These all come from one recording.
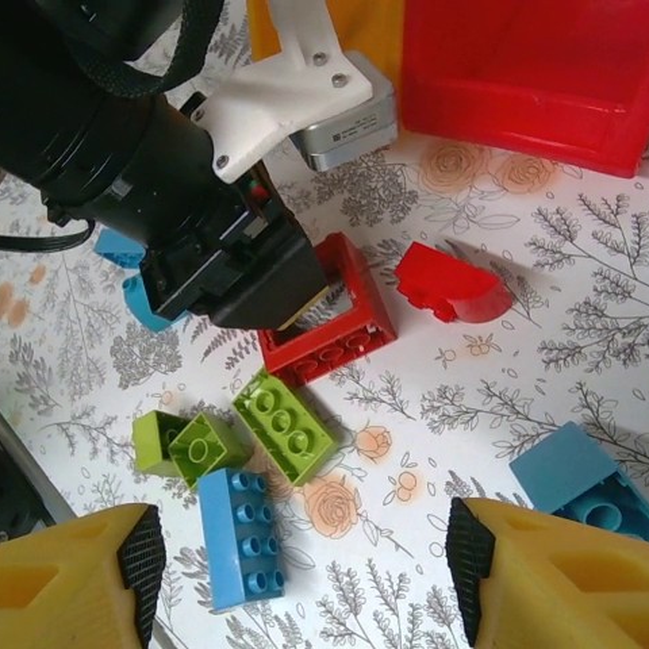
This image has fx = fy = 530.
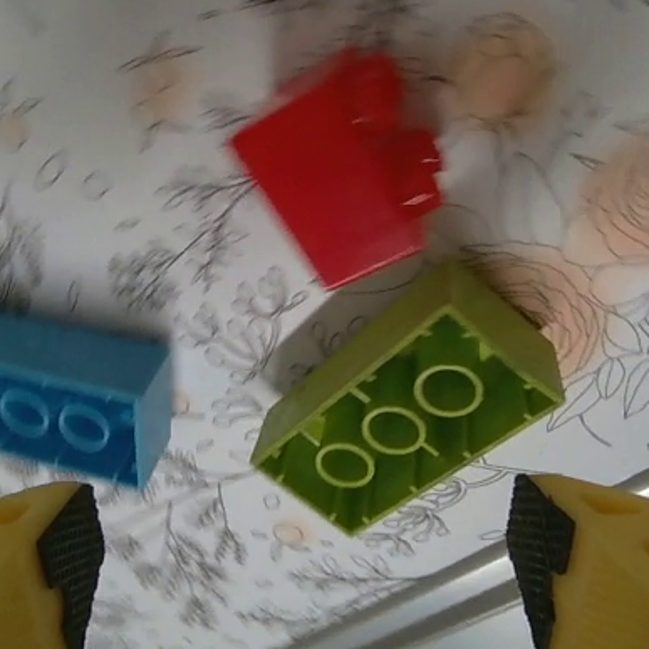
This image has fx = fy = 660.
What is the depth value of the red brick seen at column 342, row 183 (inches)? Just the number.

4.1

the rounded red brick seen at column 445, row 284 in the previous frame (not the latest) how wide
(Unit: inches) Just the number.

1.2

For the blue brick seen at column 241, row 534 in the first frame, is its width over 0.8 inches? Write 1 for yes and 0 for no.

1

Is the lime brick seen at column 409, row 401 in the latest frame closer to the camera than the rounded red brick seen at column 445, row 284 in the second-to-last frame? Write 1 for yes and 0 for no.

1

